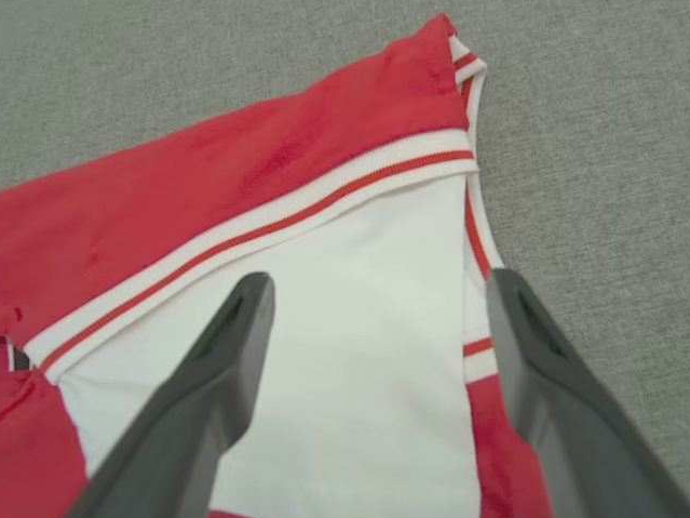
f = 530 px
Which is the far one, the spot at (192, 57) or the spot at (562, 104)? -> spot at (192, 57)
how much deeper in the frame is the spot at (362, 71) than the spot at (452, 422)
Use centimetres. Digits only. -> 4.0
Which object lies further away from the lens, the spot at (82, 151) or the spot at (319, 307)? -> spot at (82, 151)
